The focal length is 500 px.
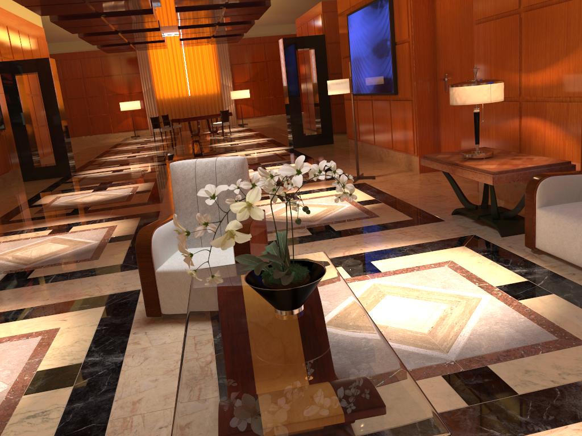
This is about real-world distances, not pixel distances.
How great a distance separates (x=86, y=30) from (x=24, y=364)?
1153 cm

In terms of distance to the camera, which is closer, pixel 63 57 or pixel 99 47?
pixel 99 47

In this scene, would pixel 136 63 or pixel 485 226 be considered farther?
pixel 136 63

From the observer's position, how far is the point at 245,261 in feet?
6.81

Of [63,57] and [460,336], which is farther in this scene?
[63,57]

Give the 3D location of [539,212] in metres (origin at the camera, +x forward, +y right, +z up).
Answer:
(3.61, 1.78, -0.11)

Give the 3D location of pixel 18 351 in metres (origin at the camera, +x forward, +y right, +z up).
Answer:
(3.04, -1.65, -0.93)

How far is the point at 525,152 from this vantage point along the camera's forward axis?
480 cm

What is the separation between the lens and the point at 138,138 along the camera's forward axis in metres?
20.8

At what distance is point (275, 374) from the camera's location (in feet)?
5.32

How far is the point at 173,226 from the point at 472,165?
8.18ft

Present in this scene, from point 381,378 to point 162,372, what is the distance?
1.49m

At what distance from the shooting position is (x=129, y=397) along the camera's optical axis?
2447 millimetres

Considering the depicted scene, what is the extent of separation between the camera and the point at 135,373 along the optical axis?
2653 millimetres

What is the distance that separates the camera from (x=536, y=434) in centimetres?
193

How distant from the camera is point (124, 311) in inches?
136

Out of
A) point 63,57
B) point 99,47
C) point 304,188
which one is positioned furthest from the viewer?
point 63,57

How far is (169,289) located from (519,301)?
7.03 feet

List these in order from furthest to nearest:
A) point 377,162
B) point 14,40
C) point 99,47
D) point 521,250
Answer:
point 99,47 > point 14,40 > point 377,162 > point 521,250

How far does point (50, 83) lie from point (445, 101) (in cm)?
804

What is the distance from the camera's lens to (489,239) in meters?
4.17

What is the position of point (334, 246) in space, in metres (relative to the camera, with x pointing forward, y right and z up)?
(4.40, 0.38, -0.43)

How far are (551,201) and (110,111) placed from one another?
20816 millimetres
